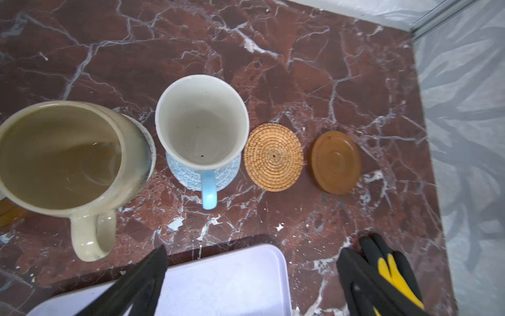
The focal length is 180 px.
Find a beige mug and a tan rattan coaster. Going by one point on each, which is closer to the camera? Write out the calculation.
Beige mug: pixel (63, 153), depth: about 18.0 cm
Tan rattan coaster: pixel (273, 157), depth: about 29.4 cm
Comparison: 18.0 < 29.4
Closer to the camera: beige mug
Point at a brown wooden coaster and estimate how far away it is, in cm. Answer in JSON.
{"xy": [336, 161], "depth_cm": 32.5}
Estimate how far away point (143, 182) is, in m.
0.189
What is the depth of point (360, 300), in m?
0.080
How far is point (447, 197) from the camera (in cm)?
44.7
